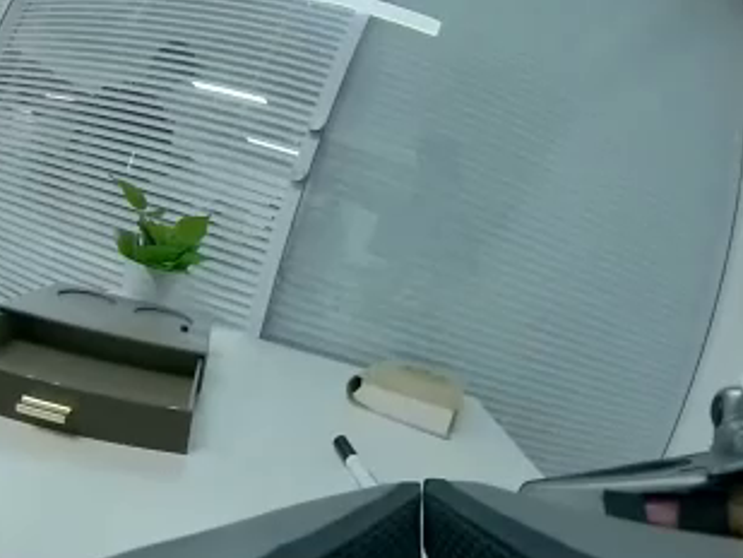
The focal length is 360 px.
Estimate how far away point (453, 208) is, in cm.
73.2
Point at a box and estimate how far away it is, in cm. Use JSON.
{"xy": [119, 381], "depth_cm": 31.3}
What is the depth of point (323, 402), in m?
0.484
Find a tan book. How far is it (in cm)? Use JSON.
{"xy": [417, 398], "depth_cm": 50.6}
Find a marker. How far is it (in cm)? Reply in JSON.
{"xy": [342, 448], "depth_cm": 35.3}
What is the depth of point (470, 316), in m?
0.763
